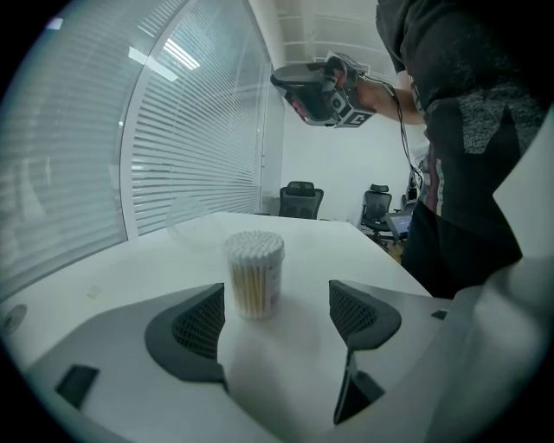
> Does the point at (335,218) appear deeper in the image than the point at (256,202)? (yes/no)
yes
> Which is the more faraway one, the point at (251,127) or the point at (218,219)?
Farther: the point at (251,127)
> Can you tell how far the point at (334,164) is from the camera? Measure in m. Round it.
Maybe 2.11 meters.
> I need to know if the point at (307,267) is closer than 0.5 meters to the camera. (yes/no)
yes
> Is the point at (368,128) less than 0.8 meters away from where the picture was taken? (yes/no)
no
